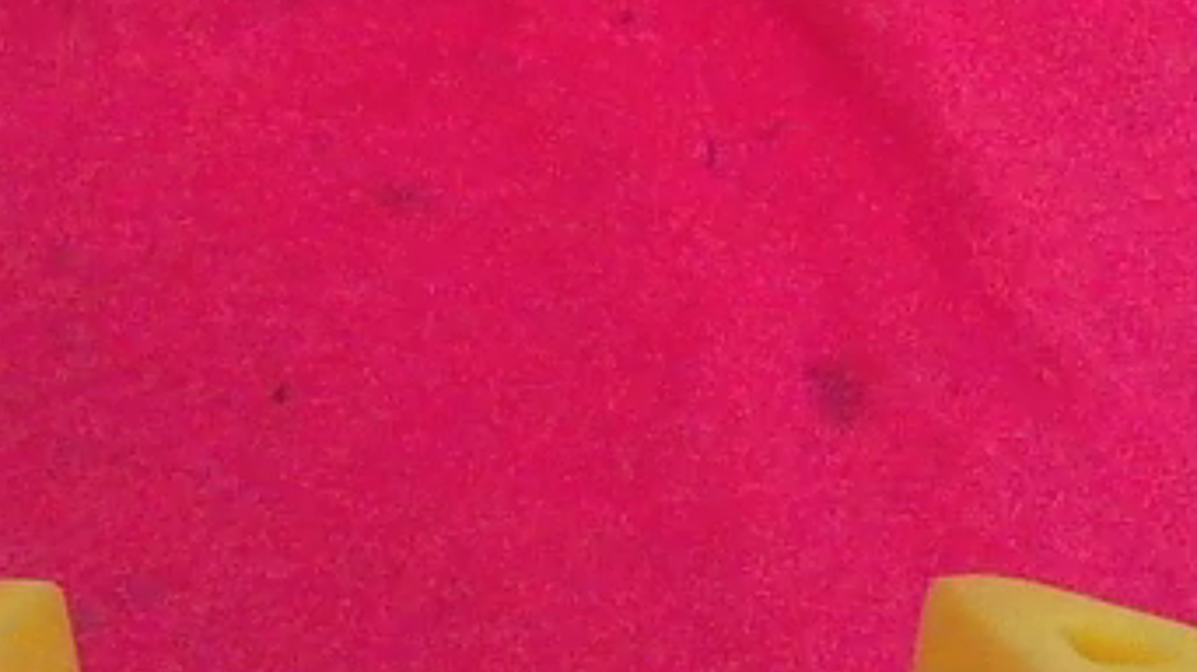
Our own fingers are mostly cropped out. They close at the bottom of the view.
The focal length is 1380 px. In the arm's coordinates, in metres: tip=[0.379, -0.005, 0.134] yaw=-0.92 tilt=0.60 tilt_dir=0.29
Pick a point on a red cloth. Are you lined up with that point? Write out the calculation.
Red cloth: pixel (250, 68)
Where the gripper would land if it went straight down: (309, 448)
Error right in the picture ≈ -0.010 m
Error up in the picture ≈ 0.055 m
Picture right, in the arm's axes = (cos(yaw), sin(yaw)) = (cos(-0.92), sin(-0.92)) = (0.606, -0.796)
Picture up, in the arm's axes = (-sin(yaw), cos(yaw)) = (0.796, 0.606)
Move = error right × picture right + error up × picture up = -0.010 × (0.606, -0.796) + 0.055 × (0.796, 0.606) = (0.038, 0.041) m
Target = tip + move = (0.379, -0.005) + (0.038, 0.041) = (0.417, 0.036) m
Distance to move = √(0.038² + 0.041²) = 0.056 m
Lined up (within 0.02 m)? 0.056 ≥ 0.02, so no
